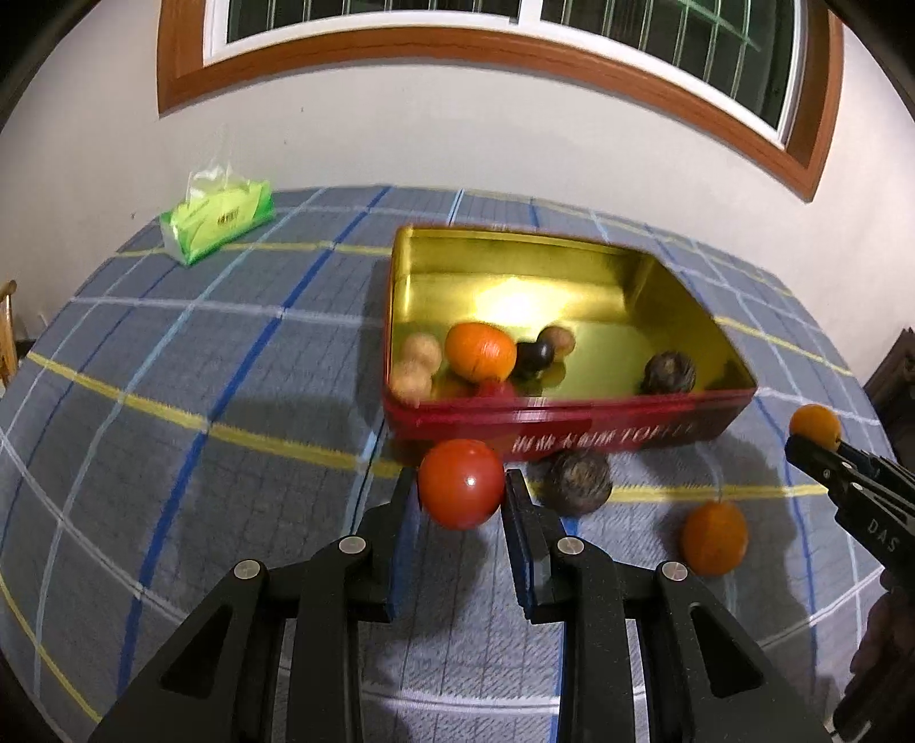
Measure the dark brown fruit at x=669, y=373 to the green tissue pack at x=221, y=220, straight line. [meters] Just the number.
Answer:
0.46
Which is at less depth: the red tin box or the green tissue pack?
Answer:
red tin box
I need to know which of the checked blue tablecloth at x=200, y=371 and the red tomato is farther from the camera.
Answer:
checked blue tablecloth
How do the loose orange and the dark plum compare, which is closer to the camera?
Answer:
loose orange
